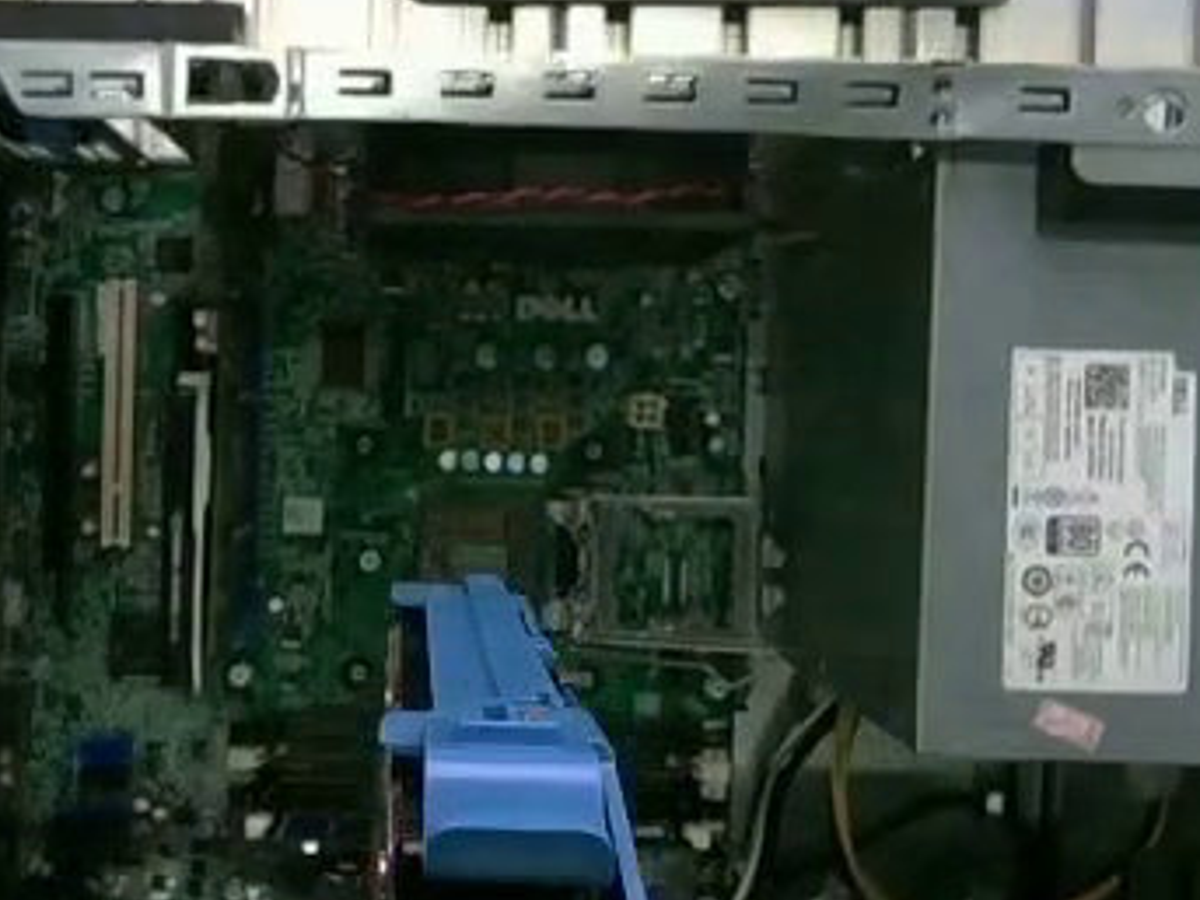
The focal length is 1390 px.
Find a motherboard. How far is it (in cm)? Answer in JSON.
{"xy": [299, 383], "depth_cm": 45.7}
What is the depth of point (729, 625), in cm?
45.1
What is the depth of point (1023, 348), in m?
0.32
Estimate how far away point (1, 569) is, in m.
0.46
